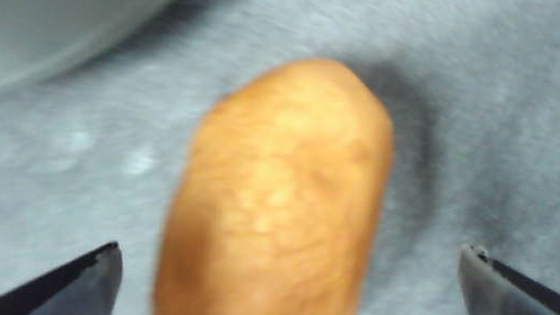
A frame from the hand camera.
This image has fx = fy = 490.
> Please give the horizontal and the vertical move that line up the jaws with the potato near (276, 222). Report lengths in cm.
0.5 to the left, 2.0 up
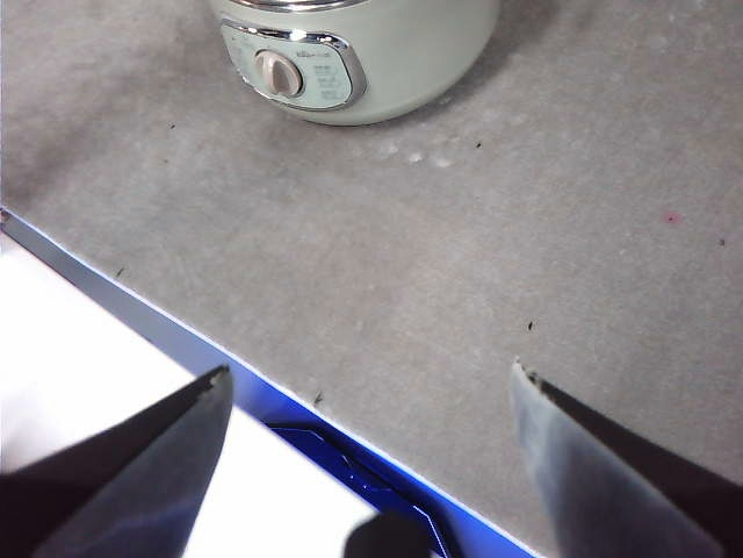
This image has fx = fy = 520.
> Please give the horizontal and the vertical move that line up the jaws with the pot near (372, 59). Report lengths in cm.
0.6 to the left, 8.2 up
